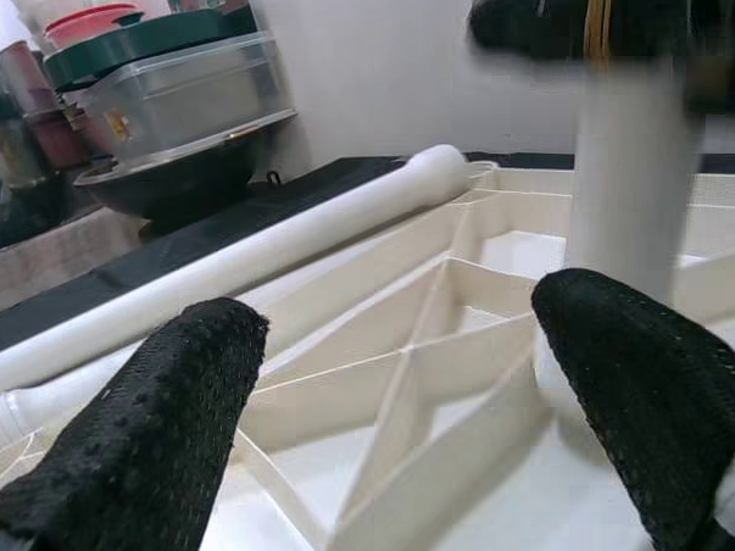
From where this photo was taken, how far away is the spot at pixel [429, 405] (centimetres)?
The spot at pixel [429, 405] is at a depth of 22 centimetres.
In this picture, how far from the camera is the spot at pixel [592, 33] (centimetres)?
Measured from the camera, the spot at pixel [592, 33] is 11 centimetres away.
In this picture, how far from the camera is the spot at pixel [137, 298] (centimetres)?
From where the picture was taken, the spot at pixel [137, 298] is about 32 centimetres away.
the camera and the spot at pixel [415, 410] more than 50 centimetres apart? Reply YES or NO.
NO
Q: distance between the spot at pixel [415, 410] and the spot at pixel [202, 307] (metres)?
The segment joining the spot at pixel [415, 410] and the spot at pixel [202, 307] has a length of 0.15 metres.
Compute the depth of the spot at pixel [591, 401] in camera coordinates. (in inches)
The z-distance from the camera to the spot at pixel [591, 401] is 3 inches.
